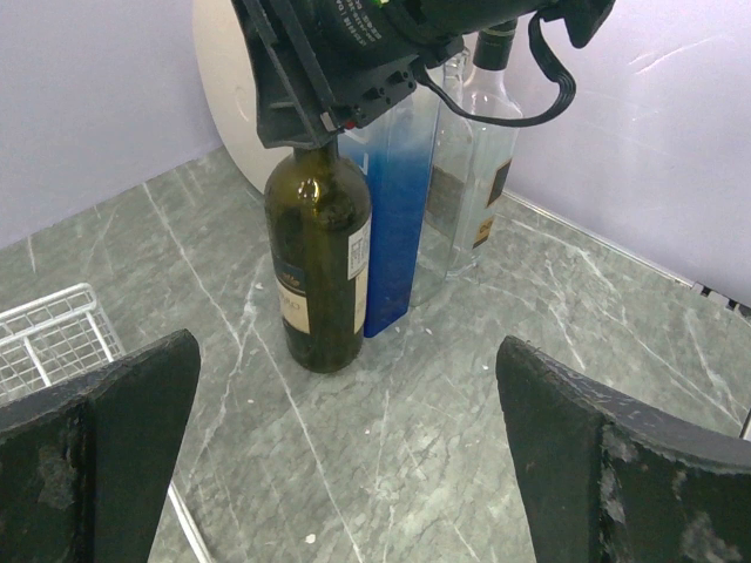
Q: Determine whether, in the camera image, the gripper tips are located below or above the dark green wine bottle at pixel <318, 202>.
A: Below.
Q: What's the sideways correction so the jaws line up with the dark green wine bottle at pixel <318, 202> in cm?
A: Left 2.7 cm.
